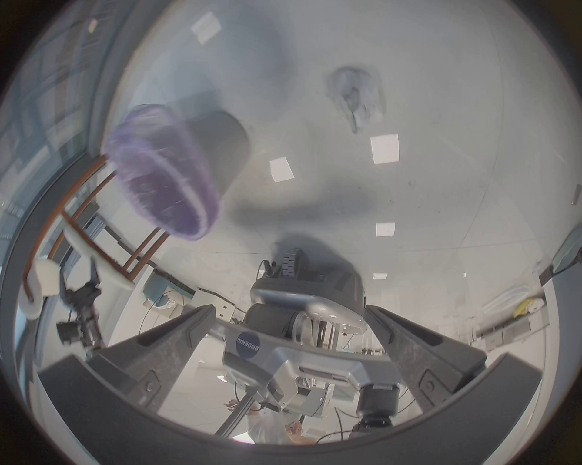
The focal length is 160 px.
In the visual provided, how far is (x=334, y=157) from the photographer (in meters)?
0.35

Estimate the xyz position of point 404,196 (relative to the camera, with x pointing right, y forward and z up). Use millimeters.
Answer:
(310, 363, 101)

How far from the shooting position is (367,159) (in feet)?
1.07

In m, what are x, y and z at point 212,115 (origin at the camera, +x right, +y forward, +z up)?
(-0.188, 0.303, 0.288)

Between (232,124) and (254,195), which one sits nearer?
(232,124)

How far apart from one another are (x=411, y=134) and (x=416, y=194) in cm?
16.4

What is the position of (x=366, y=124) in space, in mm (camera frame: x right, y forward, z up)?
(158, 267, 226)

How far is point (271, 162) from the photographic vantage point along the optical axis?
40.4 cm

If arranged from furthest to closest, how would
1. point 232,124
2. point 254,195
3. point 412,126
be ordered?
1. point 254,195
2. point 232,124
3. point 412,126

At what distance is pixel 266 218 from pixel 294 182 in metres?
0.21

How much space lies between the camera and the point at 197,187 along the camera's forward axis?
0.21 meters

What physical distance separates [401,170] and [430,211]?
175 mm

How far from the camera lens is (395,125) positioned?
0.806ft

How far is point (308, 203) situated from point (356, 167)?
18.3cm

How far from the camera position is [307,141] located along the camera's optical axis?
335 mm

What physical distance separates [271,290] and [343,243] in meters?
0.32

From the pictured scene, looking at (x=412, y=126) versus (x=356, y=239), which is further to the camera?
(x=356, y=239)

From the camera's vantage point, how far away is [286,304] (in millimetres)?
538

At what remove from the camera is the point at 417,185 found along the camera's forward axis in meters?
0.33

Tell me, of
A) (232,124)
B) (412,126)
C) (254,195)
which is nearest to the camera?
(412,126)

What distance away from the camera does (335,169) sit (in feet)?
1.22

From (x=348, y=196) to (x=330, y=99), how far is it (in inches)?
9.91

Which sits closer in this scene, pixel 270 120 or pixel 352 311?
pixel 270 120
